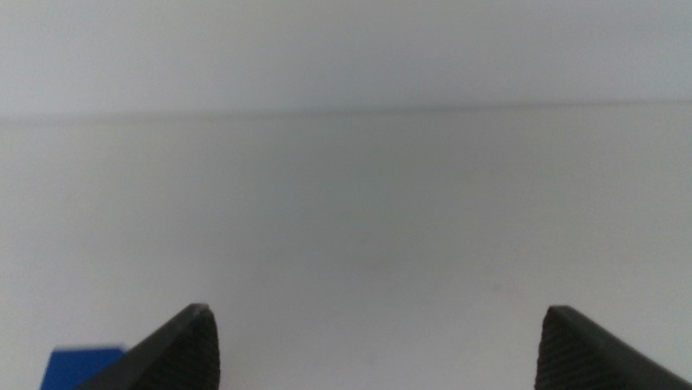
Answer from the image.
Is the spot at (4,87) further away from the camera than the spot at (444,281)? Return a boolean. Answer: True
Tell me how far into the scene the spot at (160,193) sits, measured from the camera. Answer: 61.1 cm
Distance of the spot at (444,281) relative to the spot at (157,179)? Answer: 35.1 cm
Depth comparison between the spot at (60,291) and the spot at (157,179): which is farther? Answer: The spot at (157,179)
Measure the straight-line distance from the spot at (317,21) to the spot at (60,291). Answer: 37.5 cm
